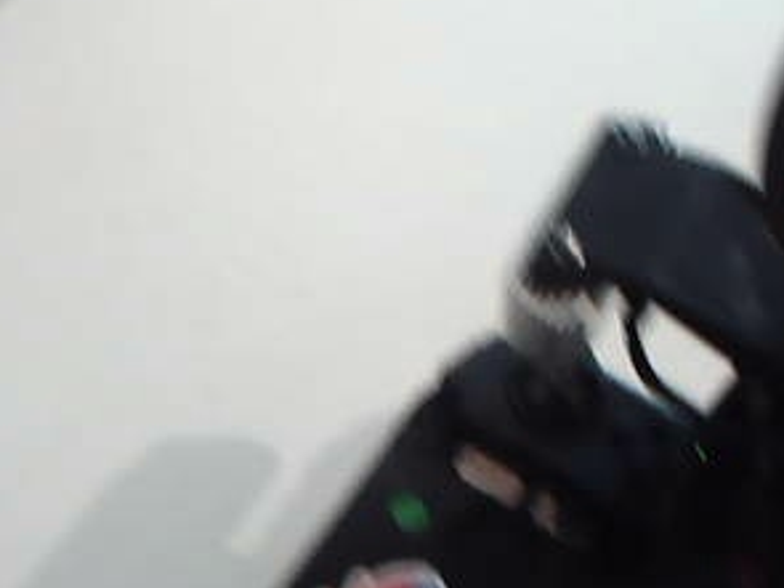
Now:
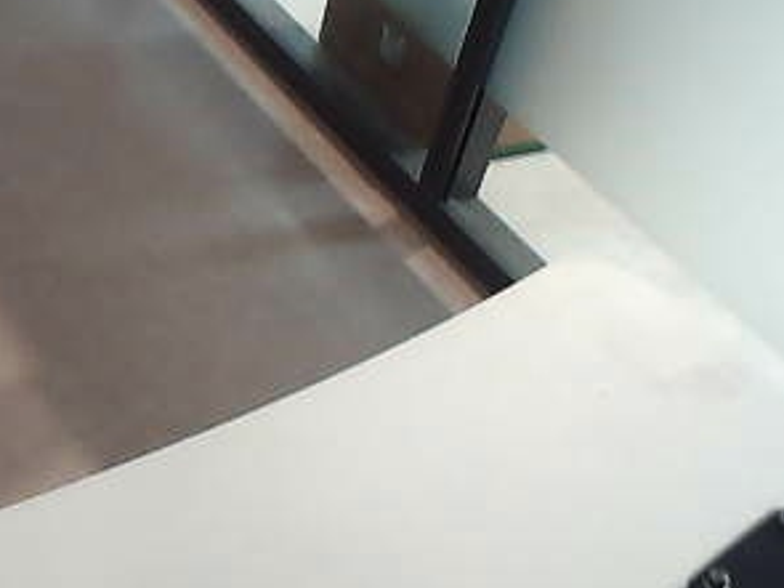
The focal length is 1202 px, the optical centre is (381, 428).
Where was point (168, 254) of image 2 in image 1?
out of view
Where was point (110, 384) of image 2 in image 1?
out of view
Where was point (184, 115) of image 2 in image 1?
out of view
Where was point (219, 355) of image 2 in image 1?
out of view
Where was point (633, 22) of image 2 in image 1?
out of view
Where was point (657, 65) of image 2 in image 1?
out of view
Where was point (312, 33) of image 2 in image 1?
out of view
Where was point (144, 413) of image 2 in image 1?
out of view
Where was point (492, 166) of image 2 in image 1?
out of view
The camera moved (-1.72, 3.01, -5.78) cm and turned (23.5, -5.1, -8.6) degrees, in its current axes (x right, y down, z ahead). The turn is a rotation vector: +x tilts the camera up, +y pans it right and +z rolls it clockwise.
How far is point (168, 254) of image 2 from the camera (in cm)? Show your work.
Match in image 1: out of view, so can't triangulate
Estimated depth ≈ 176.0 cm
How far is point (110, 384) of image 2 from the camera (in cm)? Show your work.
Match in image 1: out of view, so can't triangulate
Estimated depth ≈ 154.8 cm
